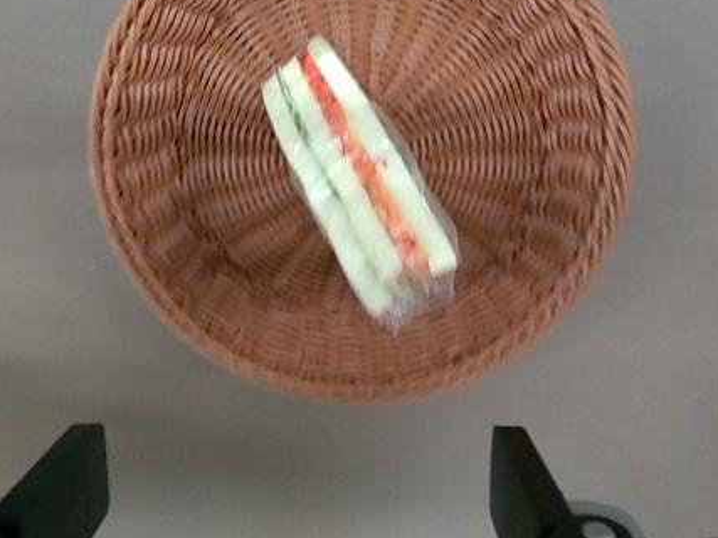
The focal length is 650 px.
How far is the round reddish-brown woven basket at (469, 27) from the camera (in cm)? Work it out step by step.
Real span ≈ 28.6 cm
Opposite edges: (91, 134), (633, 134)
Apparent span = 633 - 91 = 542 px
Distance = focal length * real span / apparent span = 650 * 28.6 / 542 = 34.3 cm
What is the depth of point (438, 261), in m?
0.296
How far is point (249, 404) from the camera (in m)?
0.466
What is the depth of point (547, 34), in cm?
34.7
